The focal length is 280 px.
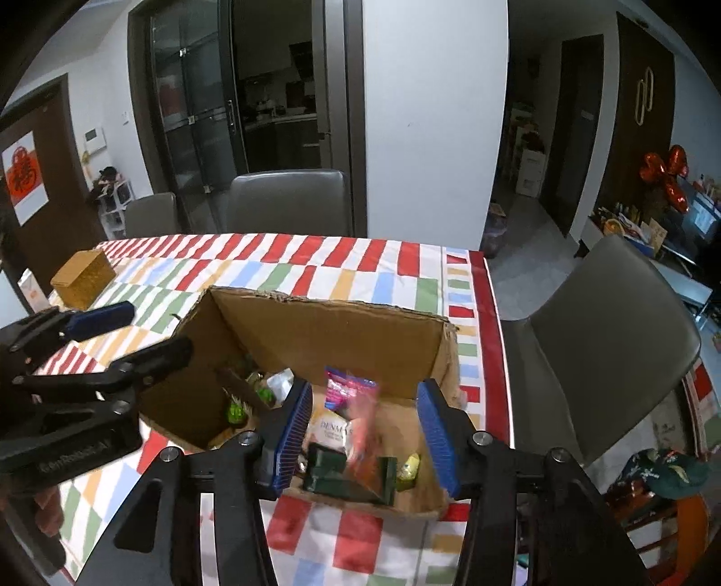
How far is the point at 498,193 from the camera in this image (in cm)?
275.1

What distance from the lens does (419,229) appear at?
1.354 metres

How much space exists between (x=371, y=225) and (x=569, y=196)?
2.166 metres

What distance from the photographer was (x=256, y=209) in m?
0.693

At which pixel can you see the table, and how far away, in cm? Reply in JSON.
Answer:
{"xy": [361, 262], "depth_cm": 52.5}

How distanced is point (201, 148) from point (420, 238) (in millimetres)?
1476

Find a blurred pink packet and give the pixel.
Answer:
(361, 433)

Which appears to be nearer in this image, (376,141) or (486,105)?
(486,105)

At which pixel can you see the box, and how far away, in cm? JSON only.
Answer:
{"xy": [316, 329], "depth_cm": 25.1}

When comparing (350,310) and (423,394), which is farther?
(350,310)

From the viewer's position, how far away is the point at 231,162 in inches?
54.60

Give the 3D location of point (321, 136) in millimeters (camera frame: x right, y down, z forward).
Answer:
(-238, -978, 1328)

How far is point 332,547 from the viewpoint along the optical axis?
200 millimetres

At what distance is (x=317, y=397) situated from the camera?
318 mm

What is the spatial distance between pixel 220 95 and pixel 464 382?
1.758m

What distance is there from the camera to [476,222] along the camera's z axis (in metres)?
1.250

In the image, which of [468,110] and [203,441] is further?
[468,110]

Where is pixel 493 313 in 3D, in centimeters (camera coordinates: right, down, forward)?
(21.0, 0.5, 41.8)

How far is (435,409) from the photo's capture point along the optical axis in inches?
3.85

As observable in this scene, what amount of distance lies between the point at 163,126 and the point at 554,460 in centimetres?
221.8
